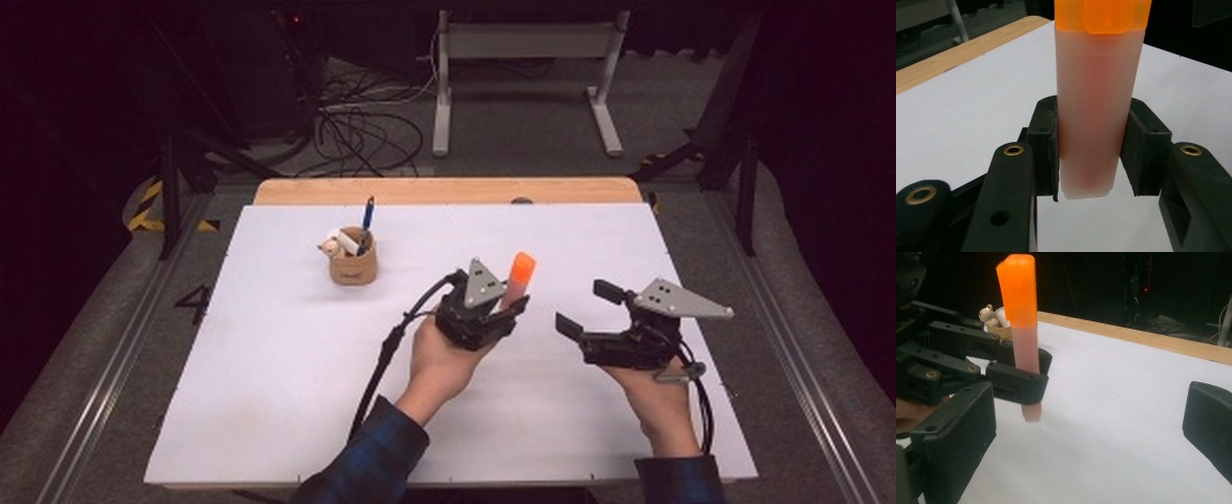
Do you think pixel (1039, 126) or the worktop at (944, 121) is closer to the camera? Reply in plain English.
It's pixel (1039, 126).
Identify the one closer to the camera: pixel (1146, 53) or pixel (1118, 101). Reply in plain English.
Pixel (1118, 101) is closer to the camera.
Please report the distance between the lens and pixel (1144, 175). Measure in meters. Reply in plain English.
That's 0.078m.
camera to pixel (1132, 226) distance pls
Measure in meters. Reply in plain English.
Its depth is about 0.183m.
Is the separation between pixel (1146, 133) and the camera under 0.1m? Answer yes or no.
Yes
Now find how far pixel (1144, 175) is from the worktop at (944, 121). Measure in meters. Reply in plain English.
Somewhere around 0.261m.
